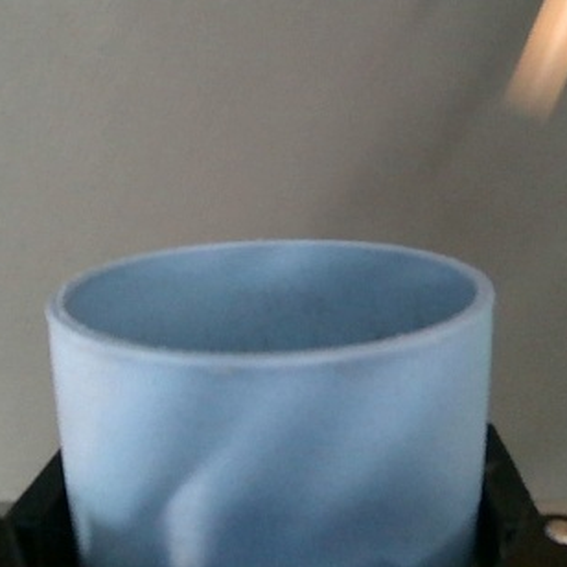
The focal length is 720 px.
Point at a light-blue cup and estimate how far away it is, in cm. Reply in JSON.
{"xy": [271, 402], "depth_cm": 9.8}
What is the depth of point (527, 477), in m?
0.709
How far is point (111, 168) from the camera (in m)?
0.547
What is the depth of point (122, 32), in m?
0.488
